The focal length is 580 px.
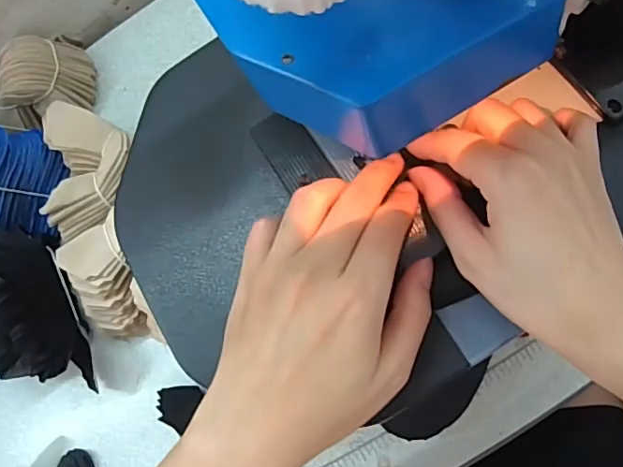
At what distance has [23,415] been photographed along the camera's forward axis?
48.7 centimetres

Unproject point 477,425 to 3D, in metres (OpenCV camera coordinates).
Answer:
(0.127, 0.144, 0.407)

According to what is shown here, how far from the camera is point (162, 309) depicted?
0.29 metres

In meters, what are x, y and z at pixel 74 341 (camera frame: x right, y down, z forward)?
(-0.195, 0.088, 0.440)

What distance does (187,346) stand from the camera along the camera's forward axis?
0.917ft

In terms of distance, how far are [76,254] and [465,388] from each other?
304 mm

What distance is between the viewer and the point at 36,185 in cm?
48.3

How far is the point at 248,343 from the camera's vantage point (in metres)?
0.23

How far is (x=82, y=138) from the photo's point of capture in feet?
1.51

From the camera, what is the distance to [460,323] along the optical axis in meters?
0.26

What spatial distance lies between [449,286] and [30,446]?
0.44 metres

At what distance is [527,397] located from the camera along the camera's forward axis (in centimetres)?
40.5

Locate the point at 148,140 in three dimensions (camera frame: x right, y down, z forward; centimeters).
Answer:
(-9.2, -5.3, 31.3)

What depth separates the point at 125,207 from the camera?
1.004 feet
